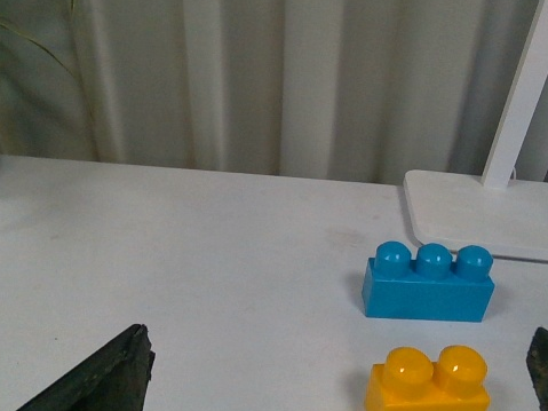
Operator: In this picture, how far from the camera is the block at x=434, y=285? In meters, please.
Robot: About 0.354 meters.
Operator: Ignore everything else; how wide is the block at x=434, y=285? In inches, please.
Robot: About 2.4 inches.
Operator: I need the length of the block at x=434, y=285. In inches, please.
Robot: About 3.9 inches.
